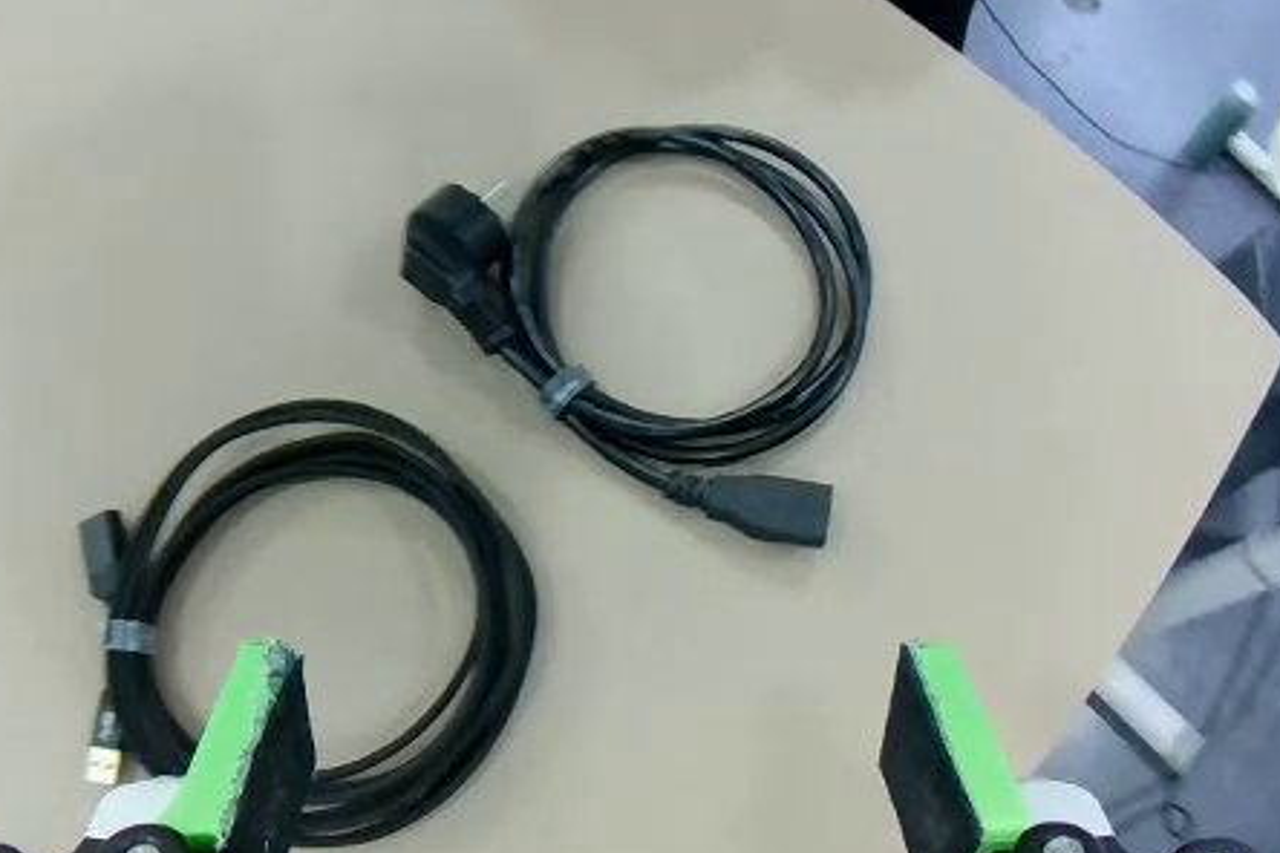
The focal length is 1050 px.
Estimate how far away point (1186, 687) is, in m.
1.17
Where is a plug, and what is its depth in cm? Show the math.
Pixel: (454, 231)
Endpoints: (436, 301), (505, 232)
Size in the image = √((505 - 436)² + (301 - 232)²) = 98 px
True size ≈ 3.7 cm
Depth = focal length · true size / size in the image = 1050 · 3.7 / 98 = 39.6 cm
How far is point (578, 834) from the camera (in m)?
0.34
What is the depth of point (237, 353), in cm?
40.4
